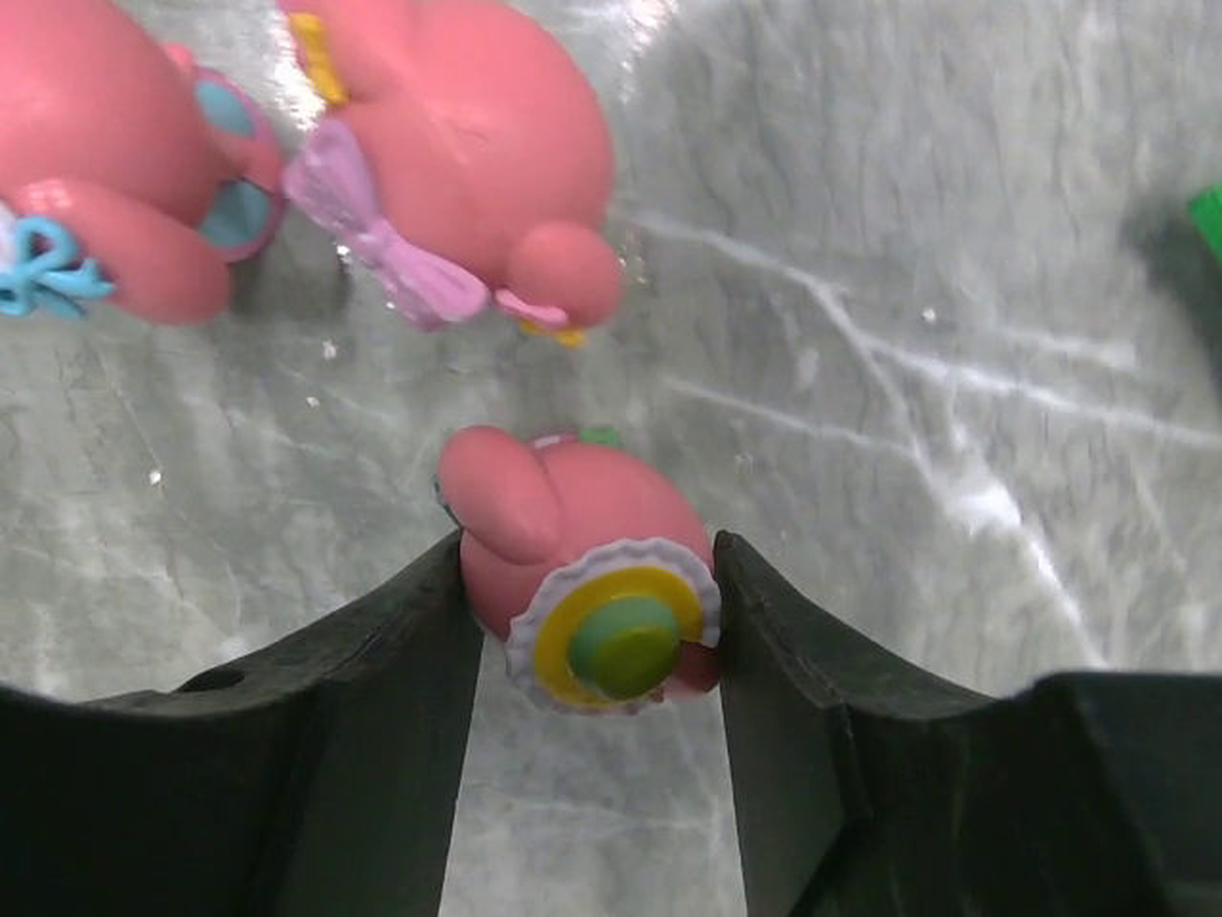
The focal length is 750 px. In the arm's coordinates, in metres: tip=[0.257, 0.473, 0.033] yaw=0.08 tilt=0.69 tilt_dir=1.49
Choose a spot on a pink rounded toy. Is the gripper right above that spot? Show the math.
Pink rounded toy: pixel (587, 553)
Where the gripper would land: (598, 547)
Gap right in the picture ≈ -0.004 m
Gap up in the picture ≈ 0.010 m
Picture right, in the arm's axes = (cos(yaw), sin(yaw)) = (cos(0.08), sin(0.08)) = (0.997, 0.080)
Picture up, in the arm's axes = (-sin(yaw), cos(yaw)) = (-0.080, 0.997)
Move = gap right · picture right + gap up · picture up = -0.004 · (0.997, 0.080) + 0.010 · (-0.080, 0.997) = (-0.005, 0.010) m
New position = tip + move = (0.257, 0.473) + (-0.005, 0.010) = (0.252, 0.483) m
Distance to move = √((-0.005)² + 0.010²) = 0.011 m
Lined up (within 0.02 m)? 0.011 < 0.02, so yes
